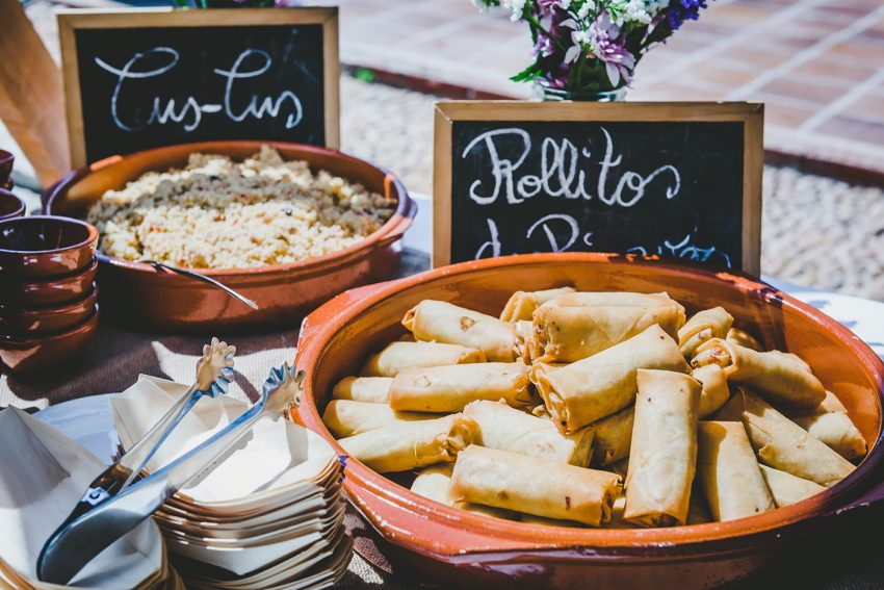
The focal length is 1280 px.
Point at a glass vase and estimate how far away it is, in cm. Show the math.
Pixel: (578, 95)
Endpoints: (535, 93), (625, 96)
Span in pixels = sqrt((625 - 535)**2 + (96 - 93)**2) = 90 px
Real span ~ 8.0 cm
Depth = focal length * real span / span in pixels = 1280 * 8.0 / 90 = 113.8 cm
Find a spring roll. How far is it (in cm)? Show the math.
Pixel: (535, 486)
Endpoints: (456, 471), (614, 498)
Span in pixels = sqrt((614 - 456)**2 + (498 - 471)**2) = 160 px
Real span ~ 10.7 cm
Depth = focal length * real span / span in pixels = 1280 * 10.7 / 160 = 85.6 cm
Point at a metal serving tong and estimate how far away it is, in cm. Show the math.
Pixel: (155, 488)
Endpoints: (39, 573), (301, 378)
Span in pixels = sqrt((301 - 39)**2 + (573 - 378)**2) = 327 px
Real span ~ 19.1 cm
Depth = focal length * real span / span in pixels = 1280 * 19.1 / 327 = 74.8 cm
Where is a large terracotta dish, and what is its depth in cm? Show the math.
Pixel: (258, 282)
Endpoints: (46, 210), (395, 248)
Span in pixels = sqrt((395 - 46)**2 + (248 - 210)**2) = 351 px
Real span ~ 30.9 cm
Depth = focal length * real span / span in pixels = 1280 * 30.9 / 351 = 112.7 cm
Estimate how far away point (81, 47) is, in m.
1.31
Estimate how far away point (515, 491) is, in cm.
85.4
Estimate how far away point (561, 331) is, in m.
0.95
